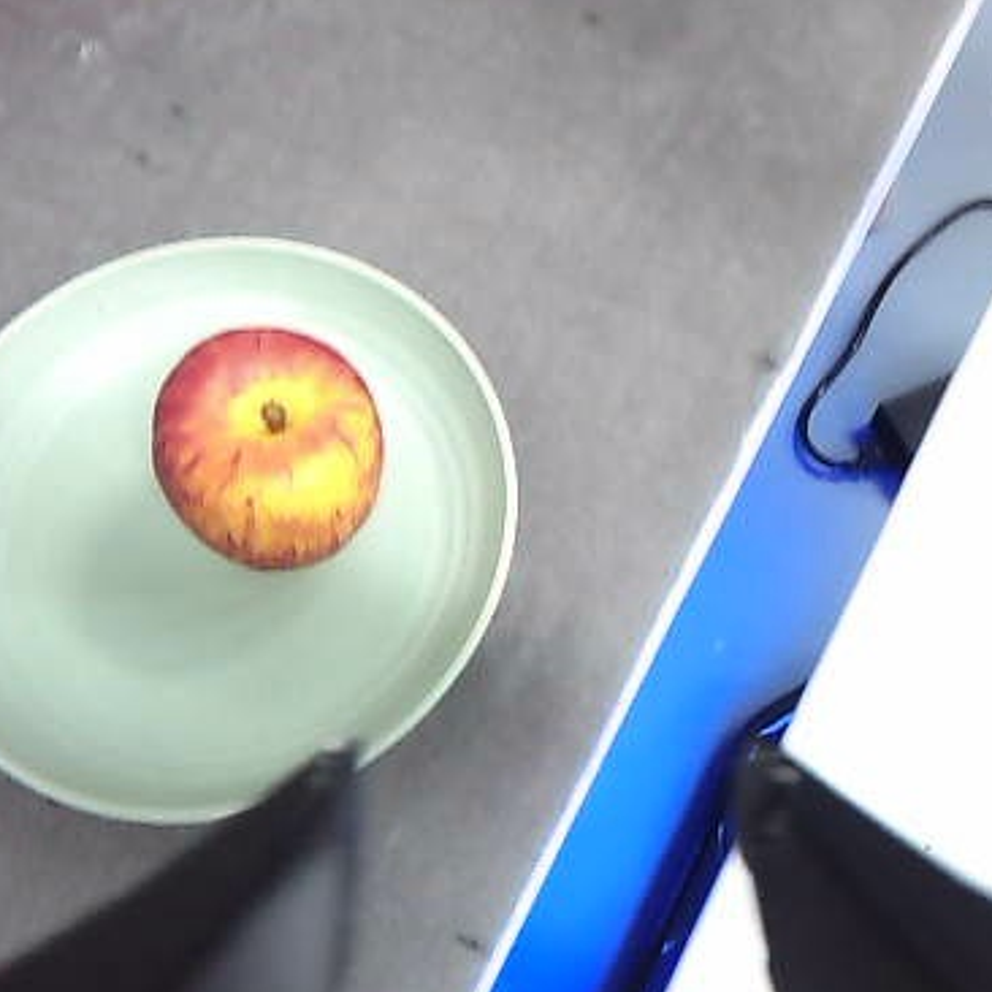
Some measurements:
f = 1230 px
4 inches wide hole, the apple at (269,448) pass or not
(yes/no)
yes

